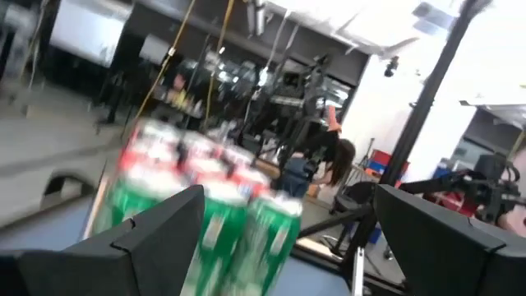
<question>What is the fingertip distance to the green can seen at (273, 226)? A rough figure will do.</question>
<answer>16 cm</answer>
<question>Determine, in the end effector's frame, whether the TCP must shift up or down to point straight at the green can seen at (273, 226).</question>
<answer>down</answer>
